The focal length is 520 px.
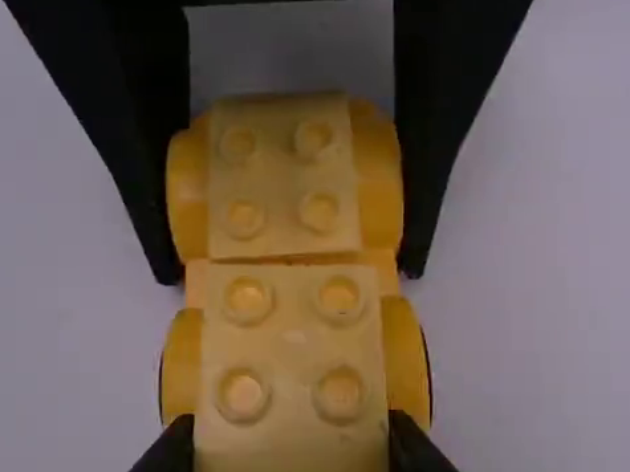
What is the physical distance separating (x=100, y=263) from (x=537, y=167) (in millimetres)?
131

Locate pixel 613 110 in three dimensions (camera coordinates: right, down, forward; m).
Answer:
(0.091, -0.038, 0.162)

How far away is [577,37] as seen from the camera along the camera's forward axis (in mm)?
171

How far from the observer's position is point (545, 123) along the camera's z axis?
0.16m

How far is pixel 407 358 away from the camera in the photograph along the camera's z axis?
104 mm

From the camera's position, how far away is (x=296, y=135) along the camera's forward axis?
0.11 meters

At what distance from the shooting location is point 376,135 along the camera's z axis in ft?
0.38

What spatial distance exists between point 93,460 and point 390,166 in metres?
0.11

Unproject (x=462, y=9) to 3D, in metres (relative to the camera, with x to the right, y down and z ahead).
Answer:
(0.026, -0.040, 0.094)

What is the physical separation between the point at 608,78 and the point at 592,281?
0.219ft

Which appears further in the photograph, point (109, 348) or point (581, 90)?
point (581, 90)

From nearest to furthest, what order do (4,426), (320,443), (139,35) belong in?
(320,443)
(139,35)
(4,426)

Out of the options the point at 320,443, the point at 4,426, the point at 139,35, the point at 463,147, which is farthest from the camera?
the point at 463,147

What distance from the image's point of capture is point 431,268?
147mm

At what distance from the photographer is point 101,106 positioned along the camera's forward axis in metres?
0.11

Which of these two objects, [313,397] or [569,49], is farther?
[569,49]

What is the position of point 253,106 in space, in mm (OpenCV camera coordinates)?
(-14, -29, 117)

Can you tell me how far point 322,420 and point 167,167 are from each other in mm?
64

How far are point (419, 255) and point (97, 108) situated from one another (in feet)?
0.27

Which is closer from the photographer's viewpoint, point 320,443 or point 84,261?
point 320,443

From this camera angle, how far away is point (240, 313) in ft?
0.30

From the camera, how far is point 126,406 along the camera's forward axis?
135mm

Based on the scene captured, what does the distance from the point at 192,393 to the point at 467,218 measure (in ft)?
0.30
